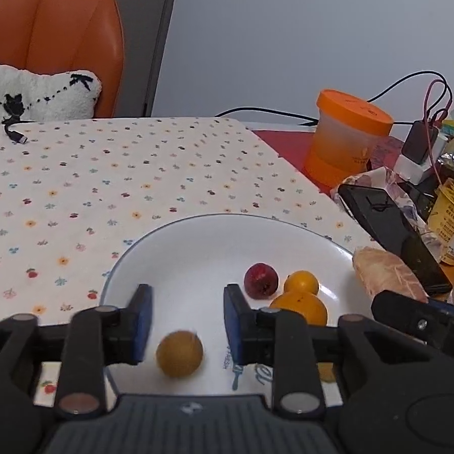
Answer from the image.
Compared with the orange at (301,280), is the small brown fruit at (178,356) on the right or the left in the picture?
Left
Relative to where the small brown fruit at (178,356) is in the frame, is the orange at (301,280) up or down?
Up
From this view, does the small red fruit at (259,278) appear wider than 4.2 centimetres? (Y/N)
N
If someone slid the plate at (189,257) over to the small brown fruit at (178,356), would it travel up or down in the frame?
Down
